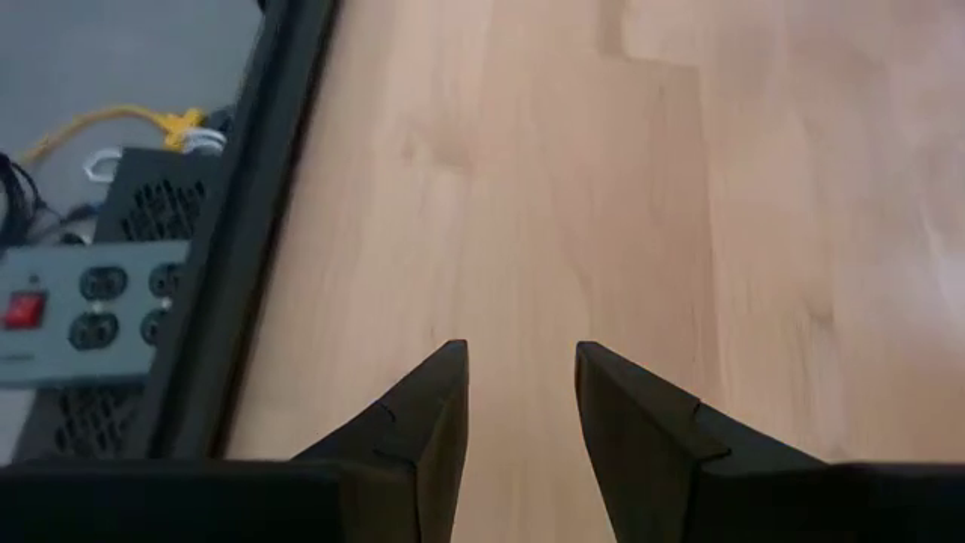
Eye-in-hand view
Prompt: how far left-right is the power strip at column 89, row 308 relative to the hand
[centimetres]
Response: Left: 13 centimetres.

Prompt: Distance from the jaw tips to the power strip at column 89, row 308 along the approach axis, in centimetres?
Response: 4 centimetres.

